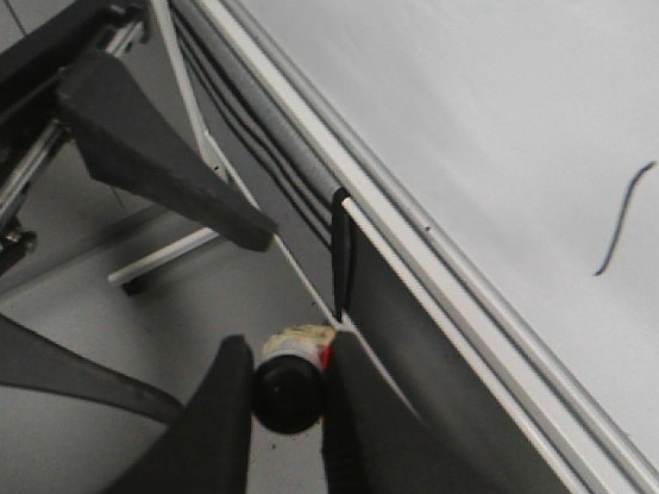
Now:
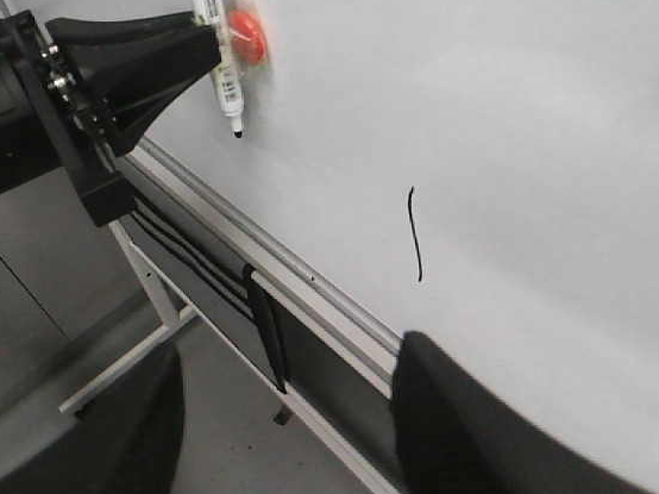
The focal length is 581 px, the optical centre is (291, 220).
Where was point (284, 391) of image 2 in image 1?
[340, 320]
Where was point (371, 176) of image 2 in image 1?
[586, 130]
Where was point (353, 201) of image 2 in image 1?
[537, 156]
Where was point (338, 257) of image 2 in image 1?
[477, 214]
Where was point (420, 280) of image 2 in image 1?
[599, 273]
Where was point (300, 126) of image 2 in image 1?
[495, 43]
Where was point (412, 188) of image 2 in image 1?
[650, 163]
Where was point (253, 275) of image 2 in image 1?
[345, 201]
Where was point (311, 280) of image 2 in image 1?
[424, 229]
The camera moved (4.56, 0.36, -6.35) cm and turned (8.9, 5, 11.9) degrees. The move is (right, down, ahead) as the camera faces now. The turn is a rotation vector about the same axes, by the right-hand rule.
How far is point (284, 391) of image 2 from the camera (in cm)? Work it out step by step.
Same point in image 1: (340, 320)
Lens distortion: small
Corrected for the turn = (340, 320) rotated by (-8.9, -5, -11.9) degrees = (320, 407)
Disparity in x = 320 - 284 = 36 px
Pixels from centre = 320 - 291 = 29 px
Depth = (focal length · move right - pixels from centre · move ahead) / disparity = (581 · 4.56 - 29 · (-6.35)) / 36 = (2649.36 - (-184.15)) / 36 = 2833.51 / 36 = 78.7 cm
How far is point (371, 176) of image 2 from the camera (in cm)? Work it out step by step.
Same point in image 1: (586, 130)
Lens distortion: small
Corrected for the turn = (586, 130) rotated by (-8.9, -5, -11.9) degrees = (506, 172)
Disparity in x = 506 - 371 = 135 px
Pixels from centre = 506 - 291 = 215 px
Depth = (focal length · move right - pixels from centre · move ahead) / disparity = (581 · 4.56 - 215 · (-6.35)) / 135 = (2649.36 - (-1365.25)) / 135 = 4014.61 / 135 = 29.7 cm
